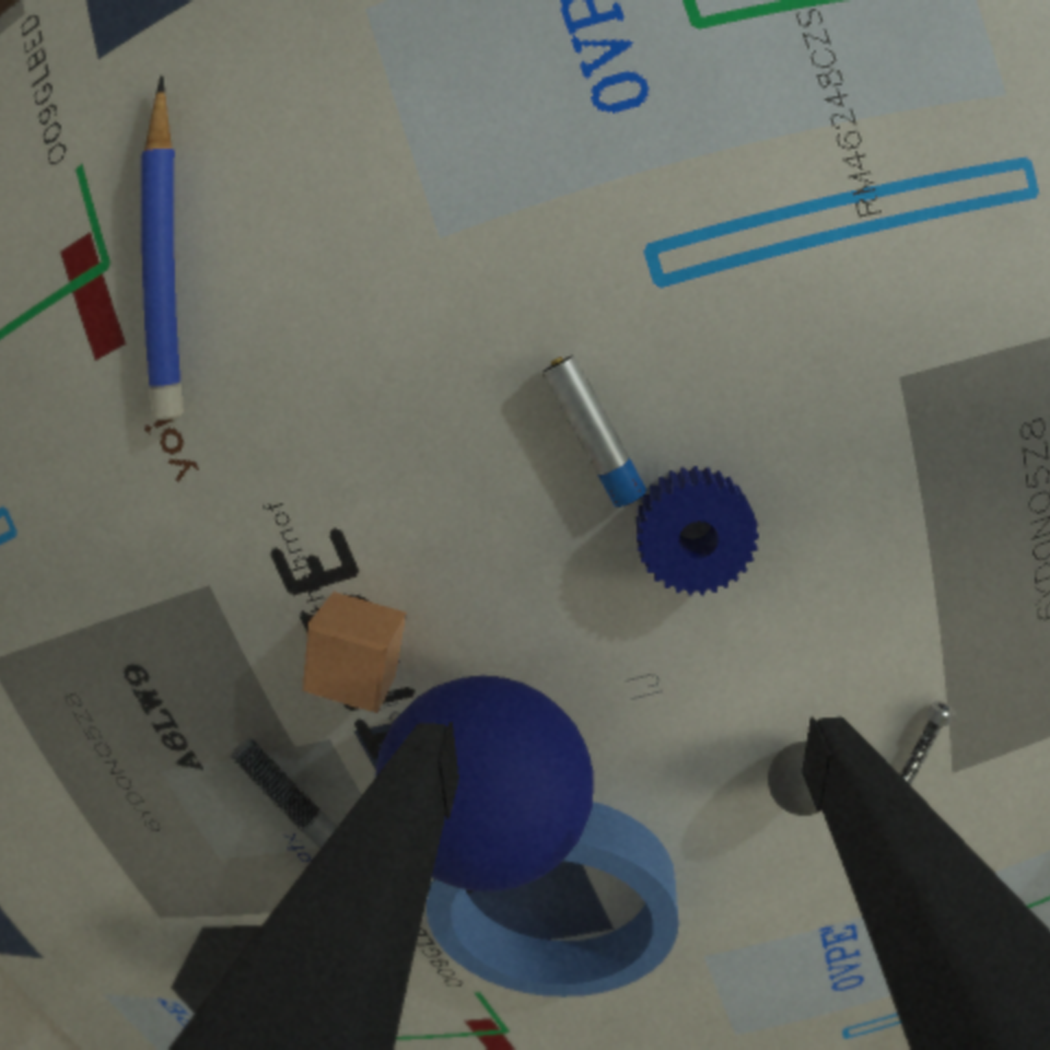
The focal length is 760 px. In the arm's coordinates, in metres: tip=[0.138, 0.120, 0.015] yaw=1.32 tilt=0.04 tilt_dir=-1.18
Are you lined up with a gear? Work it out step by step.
Gear: pixel (707, 550)
Spot straight below the gripper: (628, 587)
Offset right in the image ≈ 0.022 m
Offset up in the image ≈ 0.017 m
Image right, in the arm's axes = (cos(yaw), sin(yaw)) = (cos(1.32), sin(1.32)) = (0.248, 0.969)
Image up, in the arm's axes = (-sin(yaw), cos(yaw)) = (-0.969, 0.248)
Move = offset right × image right + offset up × image up = 0.022 × (0.248, 0.969) + 0.017 × (-0.969, 0.248) = (-0.011, 0.026) m
New position = tip + move = (0.138, 0.120) + (-0.011, 0.026) = (0.127, 0.146) m
Distance to move = √((-0.011)² + 0.026²) = 0.028 m
Lined up (within 0.02 m)? 0.028 ≥ 0.02, so no
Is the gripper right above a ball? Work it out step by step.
Ball: pixel (504, 782)
Spot straight below the gripper: (628, 587)
Offset right in the image ≈ -0.032 m
Offset up in the image ≈ -0.031 m
Image right, in the arm's axes = (cos(yaw), sin(yaw)) = (cos(1.32), sin(1.32)) = (0.248, 0.969)
Image up, in the arm's axes = (-sin(yaw), cos(yaw)) = (-0.969, 0.248)
Move = offset right × image right + offset up × image up = -0.032 × (0.248, 0.969) + (-0.031) × (-0.969, 0.248) = (0.022, -0.039) m
New position = tip + move = (0.138, 0.120) + (0.022, -0.039) = (0.160, 0.081) m
Distance to move = √(0.022² + (-0.039)²) = 0.045 m
Lined up (within 0.02 m)? 0.045 ≥ 0.02, so no
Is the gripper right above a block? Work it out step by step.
Block: pixel (353, 650)
Spot straight below the gripper: (628, 587)
Offset right in the image ≈ -0.081 m
Offset up in the image ≈ -0.011 m
Image right, in the arm's axes = (cos(yaw), sin(yaw)) = (cos(1.32), sin(1.32)) = (0.248, 0.969)
Image up, in the arm's axes = (-sin(yaw), cos(yaw)) = (-0.969, 0.248)
Move = offset right × image right + offset up × image up = -0.081 × (0.248, 0.969) + (-0.011) × (-0.969, 0.248) = (-0.009, -0.081) m
New position = tip + move = (0.138, 0.120) + (-0.009, -0.081) = (0.129, 0.039) m
Distance to move = √((-0.009)² + (-0.081)²) = 0.081 m
Lined up (within 0.02 m)? 0.081 ≥ 0.02, so no
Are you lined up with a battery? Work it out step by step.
Battery: pixel (593, 429)
Spot straight below the gripper: (628, 587)
Offset right in the image ≈ -0.010 m
Offset up in the image ≈ 0.051 m
Image right, in the arm's axes = (cos(yaw), sin(yaw)) = (cos(1.32), sin(1.32)) = (0.248, 0.969)
Image up, in the arm's axes = (-sin(yaw), cos(yaw)) = (-0.969, 0.248)
Move = offset right × image right + offset up × image up = -0.010 × (0.248, 0.969) + 0.051 × (-0.969, 0.248) = (-0.052, 0.003) m
New position = tip + move = (0.138, 0.120) + (-0.052, 0.003) = (0.086, 0.123) m
Distance to move = √((-0.052)² + 0.003²) = 0.052 m
Lined up (within 0.02 m)? 0.052 ≥ 0.02, so no
